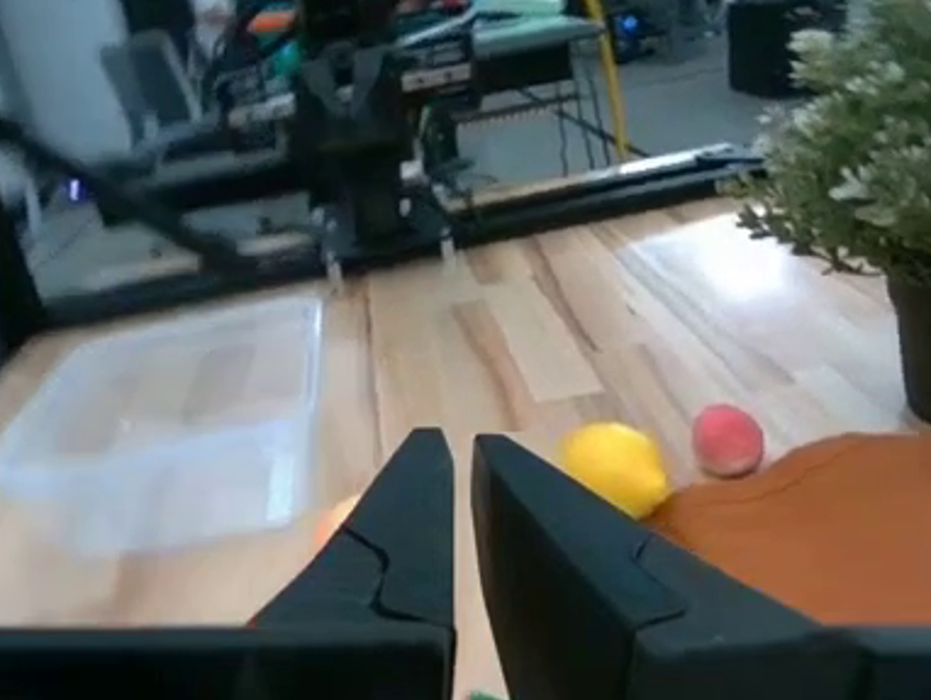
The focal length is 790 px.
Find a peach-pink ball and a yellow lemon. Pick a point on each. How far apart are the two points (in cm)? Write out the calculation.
Peach-pink ball: pixel (727, 432), depth ~ 36.8 cm
Yellow lemon: pixel (612, 467), depth ~ 33.9 cm
Gap in the image plane ~ 6.4 cm
Depth gap = 36.8 - 33.9 = 2.9 cm
Total distance = sqrt(gap in the image plane**2 + depth gap**2) = sqrt(6.4**2 + 2.9**2) = 7.0 cm
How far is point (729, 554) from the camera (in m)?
0.314
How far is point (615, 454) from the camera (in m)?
0.343
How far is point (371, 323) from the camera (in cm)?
63.2
